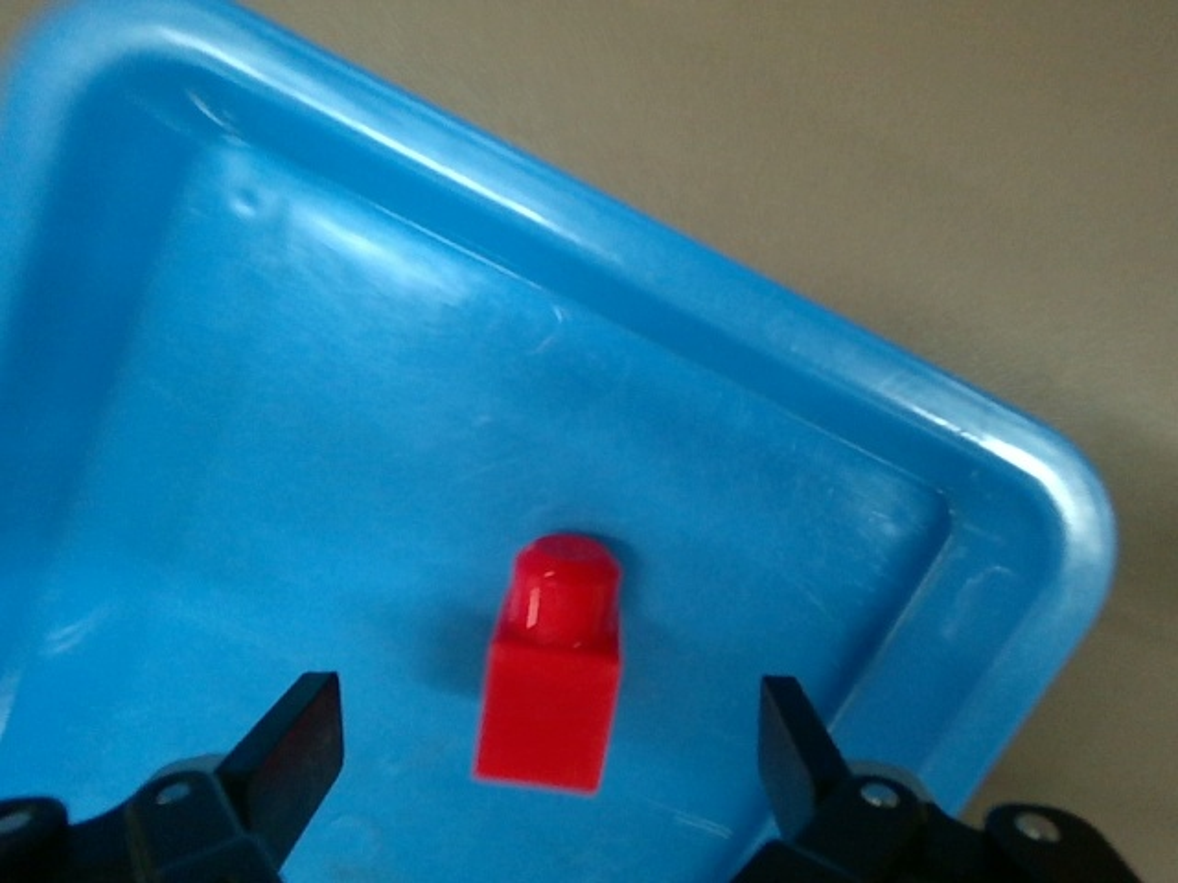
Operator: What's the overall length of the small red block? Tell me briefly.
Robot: Roughly 6.2cm.
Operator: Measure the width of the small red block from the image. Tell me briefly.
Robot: Around 3.1cm, I'd say.
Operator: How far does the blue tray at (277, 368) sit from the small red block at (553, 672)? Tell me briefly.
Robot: Looks like 10.3cm.
